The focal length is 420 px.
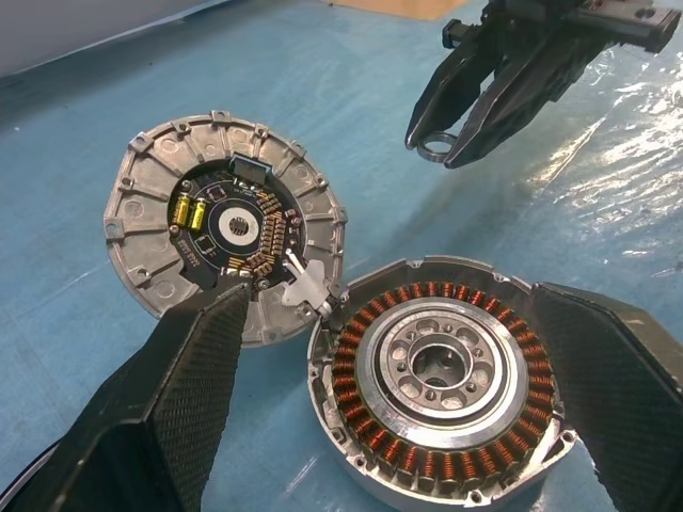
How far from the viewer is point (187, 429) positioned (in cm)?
6.9

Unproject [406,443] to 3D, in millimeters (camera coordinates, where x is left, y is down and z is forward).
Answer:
(-20, 59, 135)

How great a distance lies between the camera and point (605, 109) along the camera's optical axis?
0.314 meters

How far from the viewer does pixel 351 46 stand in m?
0.443

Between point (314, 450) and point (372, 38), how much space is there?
1.405ft

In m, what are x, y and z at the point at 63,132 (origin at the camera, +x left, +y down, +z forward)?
(0.256, -0.117, 0.375)

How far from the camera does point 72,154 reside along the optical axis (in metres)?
0.347

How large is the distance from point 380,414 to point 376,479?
2.2 centimetres

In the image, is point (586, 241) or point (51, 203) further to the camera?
point (51, 203)

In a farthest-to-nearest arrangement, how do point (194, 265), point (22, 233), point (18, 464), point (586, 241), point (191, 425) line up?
point (22, 233) → point (586, 241) → point (18, 464) → point (194, 265) → point (191, 425)

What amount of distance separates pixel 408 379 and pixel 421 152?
10.2 centimetres

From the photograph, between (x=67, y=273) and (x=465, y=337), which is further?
(x=67, y=273)

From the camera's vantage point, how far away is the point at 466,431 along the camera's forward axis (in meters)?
0.132

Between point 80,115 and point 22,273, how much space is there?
0.213 metres

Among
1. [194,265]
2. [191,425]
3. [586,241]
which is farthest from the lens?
[586,241]

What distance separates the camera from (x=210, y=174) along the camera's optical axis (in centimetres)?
15.3

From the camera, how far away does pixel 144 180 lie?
0.445 feet

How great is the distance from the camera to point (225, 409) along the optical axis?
0.087 m

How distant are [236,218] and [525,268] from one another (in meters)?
0.151

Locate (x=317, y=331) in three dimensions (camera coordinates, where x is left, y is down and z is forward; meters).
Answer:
(0.010, 0.026, 0.155)

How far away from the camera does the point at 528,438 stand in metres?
0.130

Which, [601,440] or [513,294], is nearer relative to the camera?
[601,440]

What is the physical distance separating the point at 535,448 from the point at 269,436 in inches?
3.99
